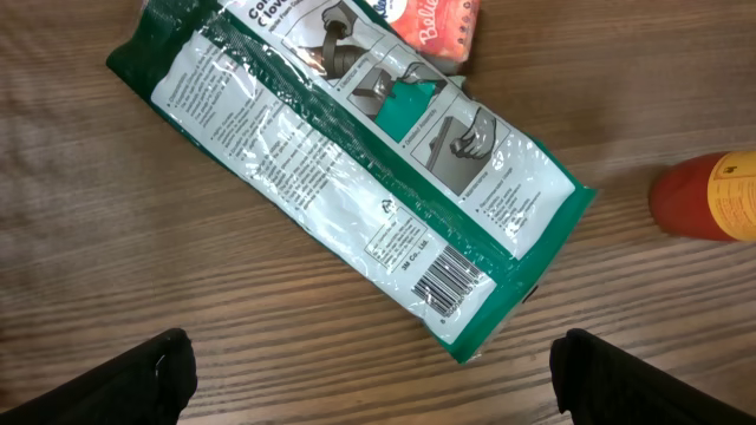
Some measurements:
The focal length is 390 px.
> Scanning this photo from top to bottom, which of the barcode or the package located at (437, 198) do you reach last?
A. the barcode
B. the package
A.
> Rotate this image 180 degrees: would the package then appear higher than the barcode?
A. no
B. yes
A.
